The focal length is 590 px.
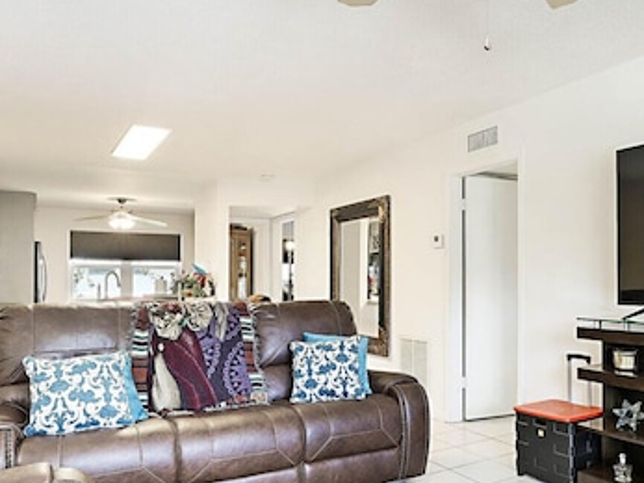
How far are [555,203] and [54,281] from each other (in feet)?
32.0

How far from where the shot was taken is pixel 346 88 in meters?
4.13

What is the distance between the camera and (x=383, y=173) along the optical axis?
614 cm

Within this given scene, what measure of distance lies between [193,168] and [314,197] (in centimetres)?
153

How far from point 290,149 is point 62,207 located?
6.56 m

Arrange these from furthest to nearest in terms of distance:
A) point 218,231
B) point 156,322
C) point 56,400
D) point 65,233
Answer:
1. point 65,233
2. point 218,231
3. point 156,322
4. point 56,400

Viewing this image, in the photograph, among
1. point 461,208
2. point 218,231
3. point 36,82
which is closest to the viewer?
point 36,82

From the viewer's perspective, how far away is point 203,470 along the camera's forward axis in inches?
117

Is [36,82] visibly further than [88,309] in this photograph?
Yes

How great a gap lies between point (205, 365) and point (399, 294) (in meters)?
2.72

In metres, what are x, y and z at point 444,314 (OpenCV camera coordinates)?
(1.08, 0.64, 5.07)

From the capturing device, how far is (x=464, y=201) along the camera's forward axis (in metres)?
5.09

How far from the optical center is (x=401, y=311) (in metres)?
5.76

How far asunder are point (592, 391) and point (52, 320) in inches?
126

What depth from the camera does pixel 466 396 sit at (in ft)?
16.5

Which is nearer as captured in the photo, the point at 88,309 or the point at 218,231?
the point at 88,309

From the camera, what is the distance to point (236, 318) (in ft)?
12.3

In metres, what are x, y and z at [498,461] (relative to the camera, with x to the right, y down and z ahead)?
(1.20, 1.50, 3.83)

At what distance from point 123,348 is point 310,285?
438cm

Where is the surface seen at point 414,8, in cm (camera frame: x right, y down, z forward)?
(46, -111, 289)

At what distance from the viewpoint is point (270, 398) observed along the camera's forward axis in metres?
3.61

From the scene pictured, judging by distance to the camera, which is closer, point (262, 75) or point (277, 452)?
point (277, 452)

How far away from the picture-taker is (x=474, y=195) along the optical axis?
16.8 feet
